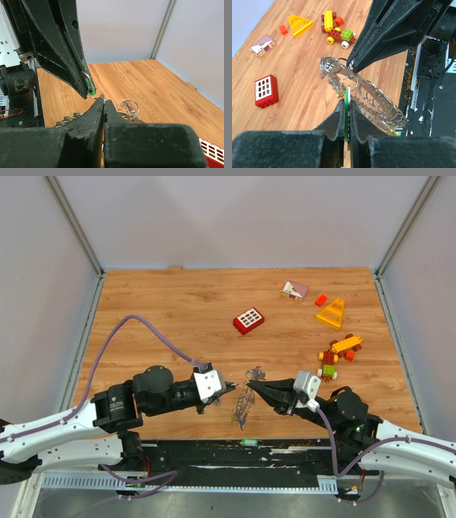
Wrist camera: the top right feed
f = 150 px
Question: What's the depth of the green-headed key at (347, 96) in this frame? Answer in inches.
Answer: about 5.4 inches

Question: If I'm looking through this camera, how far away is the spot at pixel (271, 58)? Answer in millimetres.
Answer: about 605 millimetres

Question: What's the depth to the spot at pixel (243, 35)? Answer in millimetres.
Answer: about 705 millimetres

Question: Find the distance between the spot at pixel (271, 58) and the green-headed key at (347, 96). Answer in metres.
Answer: about 0.560 metres

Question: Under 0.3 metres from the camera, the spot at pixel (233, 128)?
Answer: no

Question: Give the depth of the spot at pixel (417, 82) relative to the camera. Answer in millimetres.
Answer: about 426 millimetres

